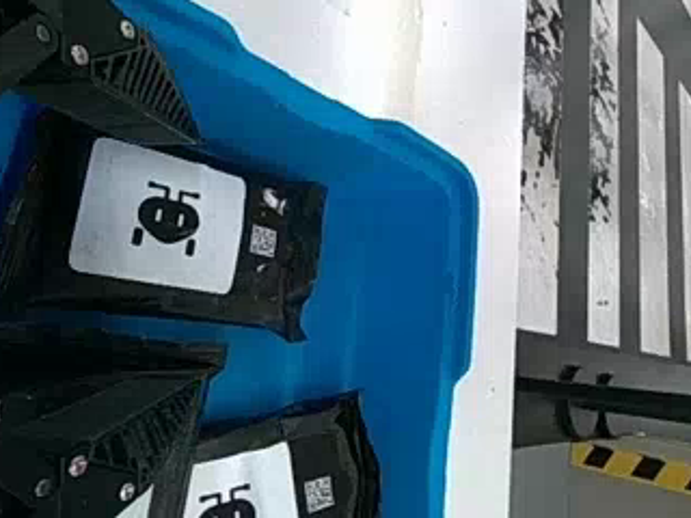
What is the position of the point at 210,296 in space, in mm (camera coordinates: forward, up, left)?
(220, -18, 62)

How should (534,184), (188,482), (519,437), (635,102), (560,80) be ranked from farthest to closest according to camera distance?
(635,102) → (560,80) → (534,184) → (519,437) → (188,482)

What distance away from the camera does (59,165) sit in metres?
0.19

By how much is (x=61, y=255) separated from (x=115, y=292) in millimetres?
24

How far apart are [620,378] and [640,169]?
1.35 m

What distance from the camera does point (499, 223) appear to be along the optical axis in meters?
0.43

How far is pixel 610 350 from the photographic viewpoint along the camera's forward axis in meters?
2.44

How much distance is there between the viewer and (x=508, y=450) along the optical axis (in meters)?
0.41

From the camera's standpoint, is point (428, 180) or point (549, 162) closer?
point (428, 180)

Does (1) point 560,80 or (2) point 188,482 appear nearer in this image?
(2) point 188,482

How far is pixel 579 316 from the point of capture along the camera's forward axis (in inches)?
87.60

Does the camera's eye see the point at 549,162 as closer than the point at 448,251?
No

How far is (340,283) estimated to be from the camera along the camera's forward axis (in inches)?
11.51

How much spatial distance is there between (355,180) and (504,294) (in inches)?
8.68

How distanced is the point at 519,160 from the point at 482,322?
0.570ft

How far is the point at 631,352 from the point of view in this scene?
8.608 feet

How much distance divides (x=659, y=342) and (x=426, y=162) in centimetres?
338.9

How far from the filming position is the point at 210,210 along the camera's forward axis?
223 mm

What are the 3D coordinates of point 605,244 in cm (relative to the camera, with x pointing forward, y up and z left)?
(248.9, 7.6, -141.9)

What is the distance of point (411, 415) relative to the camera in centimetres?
25.9

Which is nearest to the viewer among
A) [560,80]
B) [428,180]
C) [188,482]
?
[188,482]

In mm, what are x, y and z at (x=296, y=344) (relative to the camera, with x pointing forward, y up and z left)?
(273, -50, 28)

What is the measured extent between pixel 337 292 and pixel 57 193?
15.7cm
